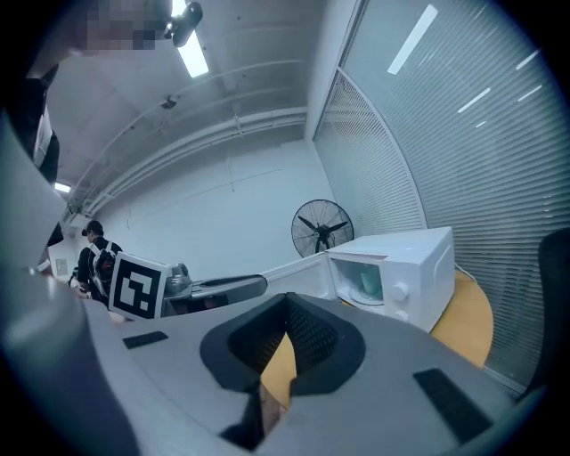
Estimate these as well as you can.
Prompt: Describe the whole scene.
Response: A fisheye view over a gripper shows a white microwave with its door open, sitting on a wooden-coloured table. Behind it are a black fan, a plain white wall and a glass partition with blinds. A person in dark clothes and a cap is in the background on the left, near a black-and-white square marker.

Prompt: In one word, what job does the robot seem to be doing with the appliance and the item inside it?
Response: Heating

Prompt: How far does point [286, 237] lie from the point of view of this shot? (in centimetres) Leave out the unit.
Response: 182.7

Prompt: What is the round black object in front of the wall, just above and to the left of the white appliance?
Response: It is a fan.

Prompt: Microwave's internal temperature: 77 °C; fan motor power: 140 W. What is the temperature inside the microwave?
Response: 77 °C

